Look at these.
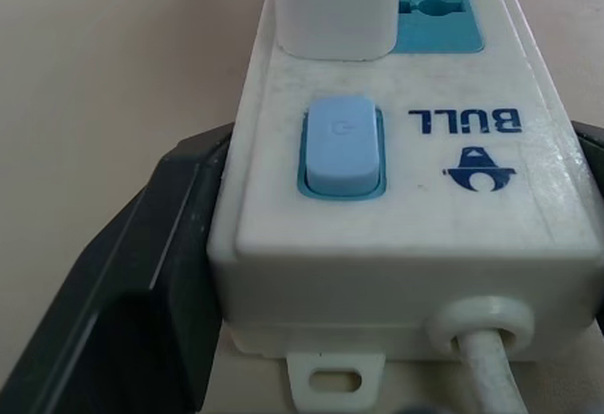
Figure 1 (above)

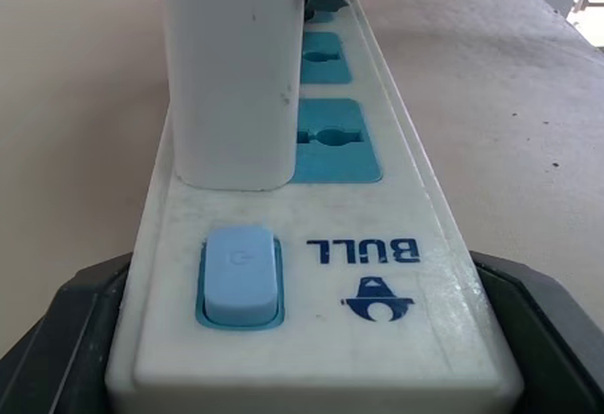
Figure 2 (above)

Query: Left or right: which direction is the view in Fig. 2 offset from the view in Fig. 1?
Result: right
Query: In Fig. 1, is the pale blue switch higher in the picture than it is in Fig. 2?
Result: yes
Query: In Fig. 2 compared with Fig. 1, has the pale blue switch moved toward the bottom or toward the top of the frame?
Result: toward the bottom
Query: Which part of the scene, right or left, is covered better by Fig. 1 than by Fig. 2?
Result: left
